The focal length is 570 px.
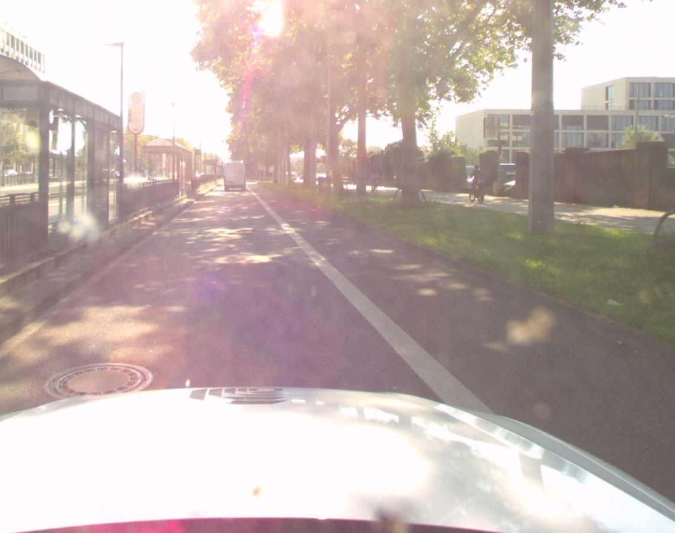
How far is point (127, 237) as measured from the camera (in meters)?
11.9

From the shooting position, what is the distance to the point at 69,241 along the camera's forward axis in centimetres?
918

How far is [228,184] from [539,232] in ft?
125

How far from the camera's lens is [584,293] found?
698cm

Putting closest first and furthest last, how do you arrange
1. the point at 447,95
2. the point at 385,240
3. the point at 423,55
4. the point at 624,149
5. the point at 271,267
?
the point at 271,267 < the point at 385,240 < the point at 624,149 < the point at 423,55 < the point at 447,95

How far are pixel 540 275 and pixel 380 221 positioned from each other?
7765mm

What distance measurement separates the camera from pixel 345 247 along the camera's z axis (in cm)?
1145

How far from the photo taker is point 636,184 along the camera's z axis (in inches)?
963

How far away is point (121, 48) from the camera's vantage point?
13465mm

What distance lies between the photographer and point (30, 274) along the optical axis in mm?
6838

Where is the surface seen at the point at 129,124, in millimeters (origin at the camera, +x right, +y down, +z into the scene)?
(-6462, -4235, 16471)

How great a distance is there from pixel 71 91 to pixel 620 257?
30.3 feet

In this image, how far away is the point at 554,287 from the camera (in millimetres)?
7265

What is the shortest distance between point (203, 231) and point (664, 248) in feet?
31.3

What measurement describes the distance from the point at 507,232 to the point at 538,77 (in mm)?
3614

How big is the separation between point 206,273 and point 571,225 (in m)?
11.0

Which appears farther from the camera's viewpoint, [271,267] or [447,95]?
[447,95]

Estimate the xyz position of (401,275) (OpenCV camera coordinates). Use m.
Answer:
(0.82, 0.09, 8.59)

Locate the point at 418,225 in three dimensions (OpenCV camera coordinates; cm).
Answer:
(175, -99, 1398)

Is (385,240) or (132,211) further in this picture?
(132,211)

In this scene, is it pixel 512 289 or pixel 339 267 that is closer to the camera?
pixel 512 289

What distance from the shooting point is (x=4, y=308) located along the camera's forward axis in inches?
217

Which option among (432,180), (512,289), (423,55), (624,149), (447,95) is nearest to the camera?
(512,289)
